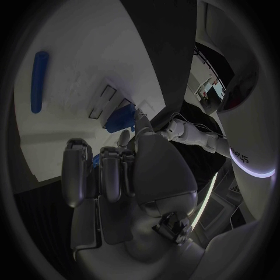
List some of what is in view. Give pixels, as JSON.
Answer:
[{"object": "blue peg", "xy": [39, 82]}]

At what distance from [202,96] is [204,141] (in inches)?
51.17

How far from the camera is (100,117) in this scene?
0.410ft

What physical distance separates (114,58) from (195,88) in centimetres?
168.3

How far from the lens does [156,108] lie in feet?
0.895

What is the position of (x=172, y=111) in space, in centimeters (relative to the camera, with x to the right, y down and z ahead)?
(22.7, -14.3, 46.5)

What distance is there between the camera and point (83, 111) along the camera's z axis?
0.102m

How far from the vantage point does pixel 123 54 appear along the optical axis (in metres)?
0.076

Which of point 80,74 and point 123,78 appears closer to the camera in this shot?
point 80,74

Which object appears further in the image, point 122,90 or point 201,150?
point 201,150

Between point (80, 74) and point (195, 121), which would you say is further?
point (195, 121)

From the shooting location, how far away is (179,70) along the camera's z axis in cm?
15.9

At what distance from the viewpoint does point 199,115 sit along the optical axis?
1.114 metres

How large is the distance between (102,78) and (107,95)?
21mm

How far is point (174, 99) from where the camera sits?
31.1cm

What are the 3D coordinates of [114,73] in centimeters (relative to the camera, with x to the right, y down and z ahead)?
(-3.2, -7.2, 9.0)

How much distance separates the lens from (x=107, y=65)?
7.6cm

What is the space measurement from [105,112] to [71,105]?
0.056m
